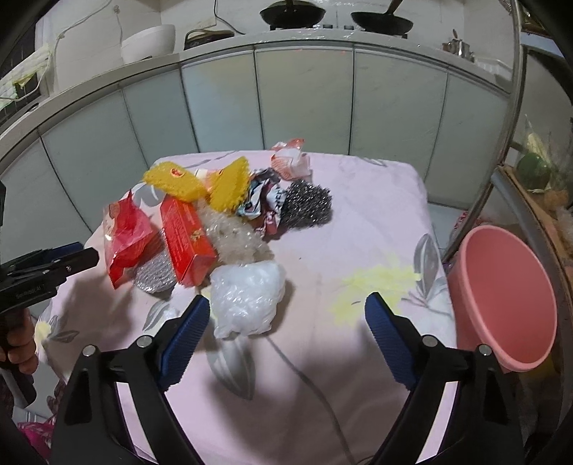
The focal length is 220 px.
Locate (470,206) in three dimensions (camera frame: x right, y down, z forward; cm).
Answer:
(100.2, -17.0, 89.0)

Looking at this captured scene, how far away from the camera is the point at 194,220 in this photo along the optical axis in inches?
8.78

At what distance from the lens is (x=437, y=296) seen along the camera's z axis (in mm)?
174

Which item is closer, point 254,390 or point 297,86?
point 254,390

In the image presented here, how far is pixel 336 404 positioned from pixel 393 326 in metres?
0.104

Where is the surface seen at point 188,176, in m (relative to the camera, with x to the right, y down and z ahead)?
(-0.122, -0.076, 0.249)

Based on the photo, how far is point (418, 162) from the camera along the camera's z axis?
83.8 centimetres

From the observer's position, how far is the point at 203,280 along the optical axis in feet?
0.699

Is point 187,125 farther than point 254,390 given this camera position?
Yes

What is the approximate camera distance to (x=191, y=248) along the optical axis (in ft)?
0.611

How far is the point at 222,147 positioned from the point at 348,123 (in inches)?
24.75

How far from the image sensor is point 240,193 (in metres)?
0.222

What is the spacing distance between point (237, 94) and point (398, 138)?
72.5cm

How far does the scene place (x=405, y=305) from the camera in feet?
0.595

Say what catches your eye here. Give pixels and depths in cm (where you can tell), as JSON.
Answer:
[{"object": "pink floral cloth", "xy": [358, 222], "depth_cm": 26.0}, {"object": "red carton", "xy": [186, 235], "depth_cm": 19.7}, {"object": "white bowl", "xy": [148, 41]}, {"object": "metal rack", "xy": [518, 196]}, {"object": "pink bucket", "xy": [501, 293]}, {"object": "white plastic bag", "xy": [247, 297], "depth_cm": 16.1}]

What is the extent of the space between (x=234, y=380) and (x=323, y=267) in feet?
0.452

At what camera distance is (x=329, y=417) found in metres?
0.122

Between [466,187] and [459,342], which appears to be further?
[466,187]
